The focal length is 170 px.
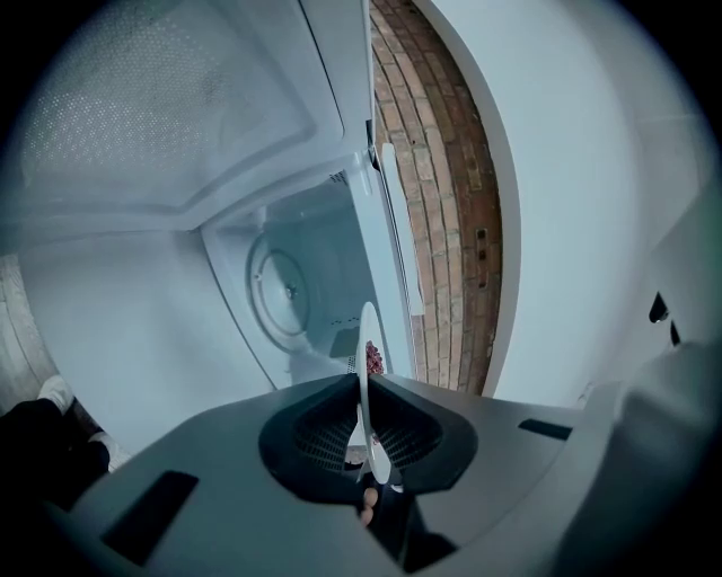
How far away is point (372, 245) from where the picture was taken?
170 mm

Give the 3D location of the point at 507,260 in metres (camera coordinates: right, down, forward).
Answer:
(0.507, -0.098, 0.478)

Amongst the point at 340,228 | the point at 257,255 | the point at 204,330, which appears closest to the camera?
the point at 204,330

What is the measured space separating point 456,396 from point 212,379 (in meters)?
0.257

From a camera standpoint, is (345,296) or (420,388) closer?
(420,388)

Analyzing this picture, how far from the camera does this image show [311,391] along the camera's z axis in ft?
0.240

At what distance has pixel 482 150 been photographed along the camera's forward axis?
1.368 feet

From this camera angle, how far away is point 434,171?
0.465 m

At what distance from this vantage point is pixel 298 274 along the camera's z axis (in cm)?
39.4

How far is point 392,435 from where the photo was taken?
7.8 centimetres

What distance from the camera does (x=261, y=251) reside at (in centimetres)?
26.3

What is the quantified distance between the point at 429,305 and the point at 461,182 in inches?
18.17

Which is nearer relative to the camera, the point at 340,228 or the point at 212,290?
the point at 212,290

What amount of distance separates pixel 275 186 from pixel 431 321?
669 millimetres

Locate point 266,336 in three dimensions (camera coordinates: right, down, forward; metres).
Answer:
(-0.138, 0.070, 0.228)

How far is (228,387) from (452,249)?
0.683 meters

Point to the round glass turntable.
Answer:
[283,287]

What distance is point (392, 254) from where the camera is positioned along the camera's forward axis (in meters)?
0.171
